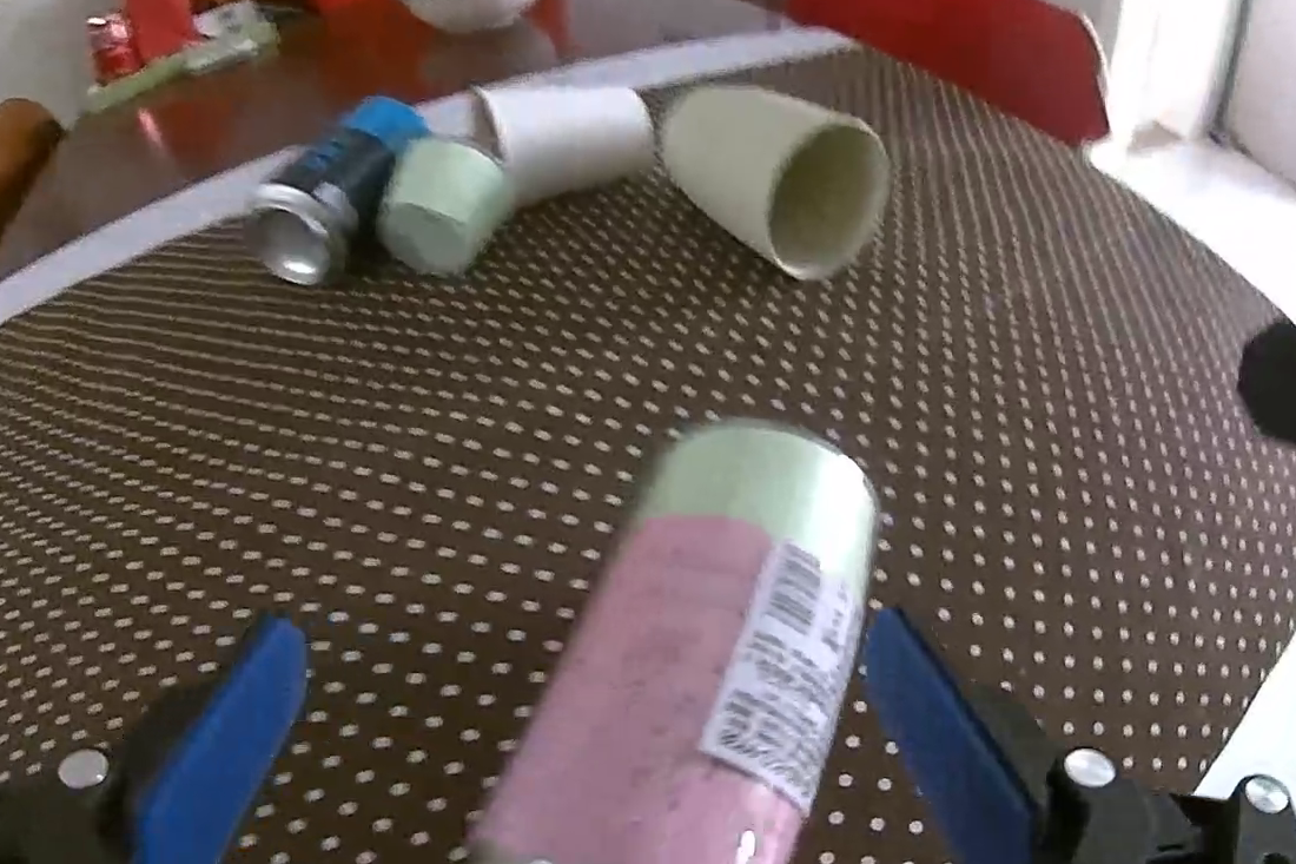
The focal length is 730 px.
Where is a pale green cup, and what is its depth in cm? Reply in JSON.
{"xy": [441, 205], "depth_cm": 33.3}
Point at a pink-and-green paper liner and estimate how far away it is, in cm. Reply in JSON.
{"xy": [688, 688], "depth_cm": 13.7}
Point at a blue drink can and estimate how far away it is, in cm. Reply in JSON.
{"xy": [341, 199], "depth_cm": 34.4}
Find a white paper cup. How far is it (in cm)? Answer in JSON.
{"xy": [570, 134], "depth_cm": 37.2}
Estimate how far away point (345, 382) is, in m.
0.32
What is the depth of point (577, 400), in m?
0.29
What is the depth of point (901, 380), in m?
0.29
